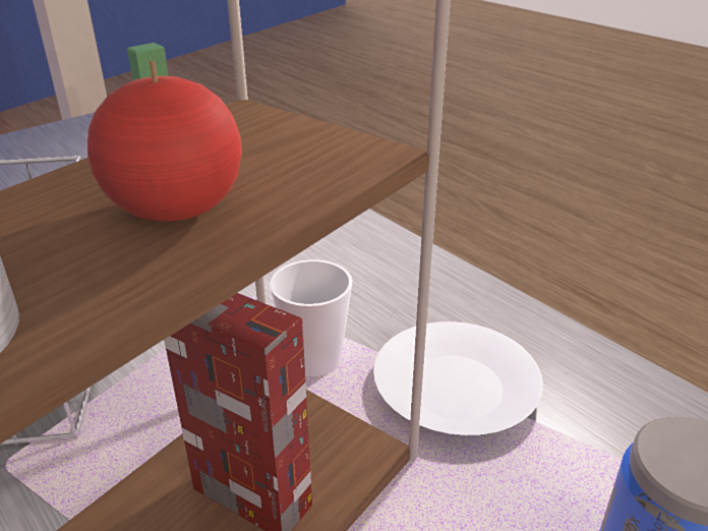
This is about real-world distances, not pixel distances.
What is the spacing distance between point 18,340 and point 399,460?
1.225 ft

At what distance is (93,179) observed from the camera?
409 mm

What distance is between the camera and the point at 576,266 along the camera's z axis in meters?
2.283

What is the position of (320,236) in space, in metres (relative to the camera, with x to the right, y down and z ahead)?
(-0.018, -0.016, 0.370)

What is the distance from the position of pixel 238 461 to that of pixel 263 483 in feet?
0.081

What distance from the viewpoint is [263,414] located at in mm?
444

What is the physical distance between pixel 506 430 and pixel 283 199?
1.157ft

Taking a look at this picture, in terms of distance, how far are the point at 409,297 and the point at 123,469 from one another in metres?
0.370

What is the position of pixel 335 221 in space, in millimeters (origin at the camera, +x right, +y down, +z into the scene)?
(-10, -24, 376)

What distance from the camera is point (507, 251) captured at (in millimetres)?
2360

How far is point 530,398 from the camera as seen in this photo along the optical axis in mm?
633

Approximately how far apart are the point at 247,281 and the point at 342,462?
11.65 inches

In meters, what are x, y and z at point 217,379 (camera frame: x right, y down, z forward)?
(-0.092, 0.077, 0.455)

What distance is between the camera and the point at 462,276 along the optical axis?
0.840 meters

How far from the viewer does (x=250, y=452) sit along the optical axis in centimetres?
47.6

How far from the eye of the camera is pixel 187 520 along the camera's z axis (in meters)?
0.528

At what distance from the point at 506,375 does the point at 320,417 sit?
7.53 inches

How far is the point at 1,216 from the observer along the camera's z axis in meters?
0.370
